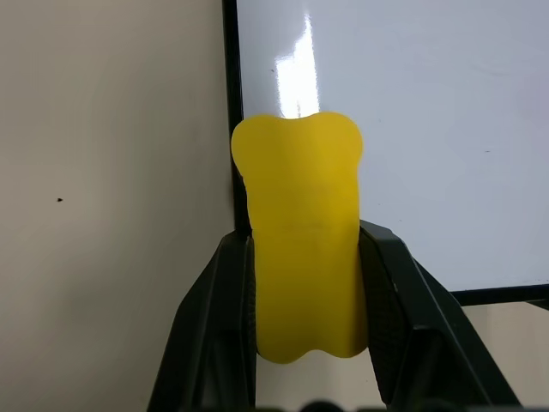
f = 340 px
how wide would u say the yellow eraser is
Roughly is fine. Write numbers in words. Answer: Three centimetres.
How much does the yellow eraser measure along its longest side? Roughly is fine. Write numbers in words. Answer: Six centimetres.
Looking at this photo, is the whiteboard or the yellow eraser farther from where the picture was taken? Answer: The whiteboard.
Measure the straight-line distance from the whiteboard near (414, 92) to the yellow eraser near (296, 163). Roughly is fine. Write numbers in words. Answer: Five centimetres.
